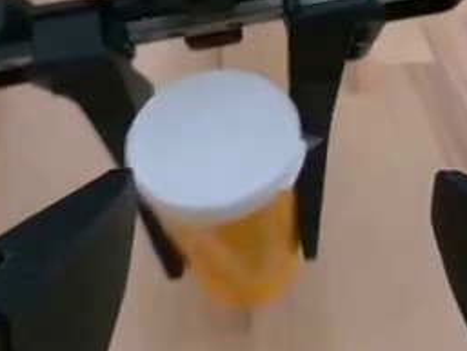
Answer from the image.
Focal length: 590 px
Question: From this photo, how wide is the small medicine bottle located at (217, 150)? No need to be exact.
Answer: 4 cm

